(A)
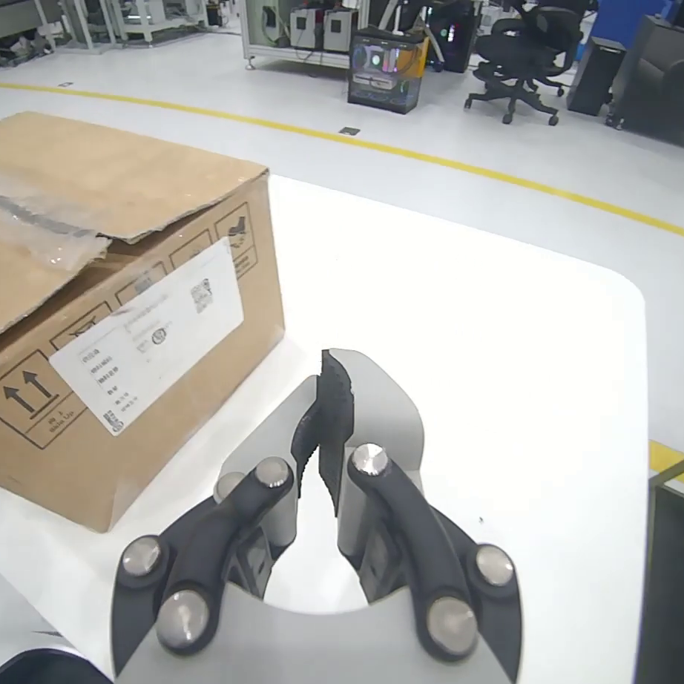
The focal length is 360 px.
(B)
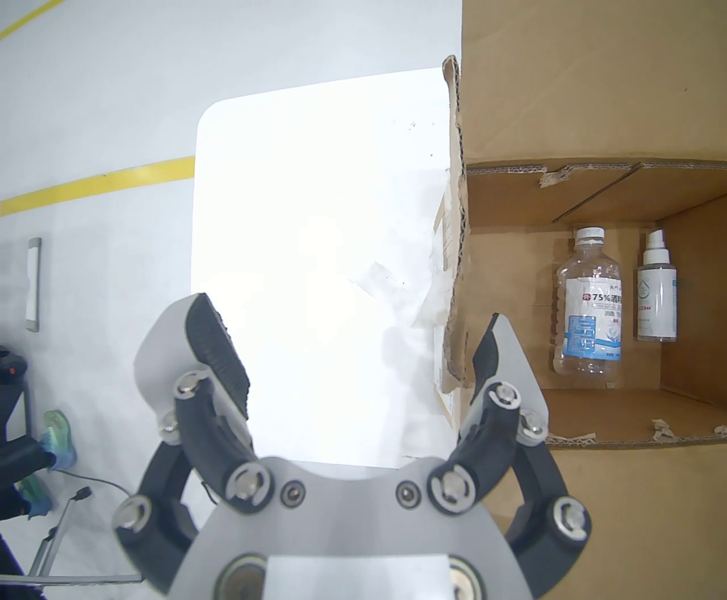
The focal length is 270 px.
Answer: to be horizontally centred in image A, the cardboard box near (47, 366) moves right.
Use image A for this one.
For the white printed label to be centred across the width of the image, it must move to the right.
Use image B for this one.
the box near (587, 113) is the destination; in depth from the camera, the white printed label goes closer
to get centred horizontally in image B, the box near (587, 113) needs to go left.
